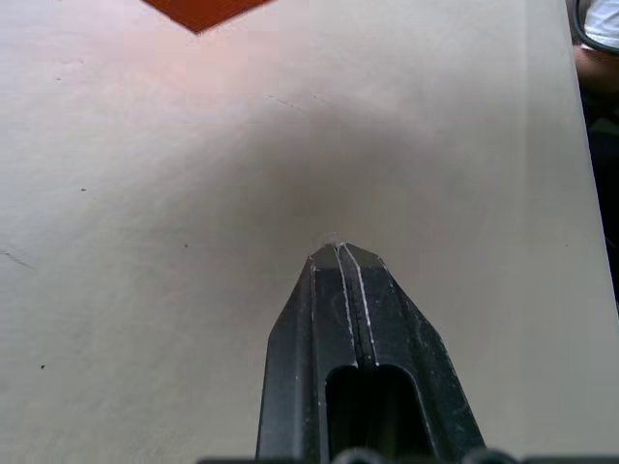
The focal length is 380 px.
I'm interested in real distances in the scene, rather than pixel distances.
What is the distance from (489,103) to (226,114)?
0.182 meters

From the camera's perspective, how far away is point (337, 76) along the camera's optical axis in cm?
22.0

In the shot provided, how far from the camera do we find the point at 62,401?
0.097m

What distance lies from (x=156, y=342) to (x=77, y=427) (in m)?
0.027

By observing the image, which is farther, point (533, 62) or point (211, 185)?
point (533, 62)

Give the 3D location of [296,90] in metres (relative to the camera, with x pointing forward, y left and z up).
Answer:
(0.202, 0.007, 0.075)

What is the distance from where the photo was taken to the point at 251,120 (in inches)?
7.06

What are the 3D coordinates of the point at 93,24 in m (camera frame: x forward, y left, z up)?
(0.186, 0.107, 0.103)

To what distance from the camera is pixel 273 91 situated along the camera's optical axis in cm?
19.6

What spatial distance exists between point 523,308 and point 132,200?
160 millimetres

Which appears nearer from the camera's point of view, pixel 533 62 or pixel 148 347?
pixel 148 347

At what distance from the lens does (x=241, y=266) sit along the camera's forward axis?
135 mm

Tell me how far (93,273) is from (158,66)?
11.3 cm

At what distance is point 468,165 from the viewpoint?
0.208 metres

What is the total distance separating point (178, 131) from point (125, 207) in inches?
1.76

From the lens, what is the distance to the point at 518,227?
7.40 inches

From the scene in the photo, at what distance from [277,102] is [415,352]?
0.517 ft

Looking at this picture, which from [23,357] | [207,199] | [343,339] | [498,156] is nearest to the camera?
[343,339]

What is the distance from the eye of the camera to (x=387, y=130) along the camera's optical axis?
20.4 cm

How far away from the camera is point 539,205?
0.203 metres

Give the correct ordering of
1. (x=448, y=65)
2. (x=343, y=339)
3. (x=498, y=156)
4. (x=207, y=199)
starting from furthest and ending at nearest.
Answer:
(x=448, y=65) > (x=498, y=156) > (x=207, y=199) > (x=343, y=339)

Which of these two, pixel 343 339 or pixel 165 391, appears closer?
pixel 343 339

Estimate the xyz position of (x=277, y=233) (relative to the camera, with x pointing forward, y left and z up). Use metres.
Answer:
(0.147, 0.013, -0.001)
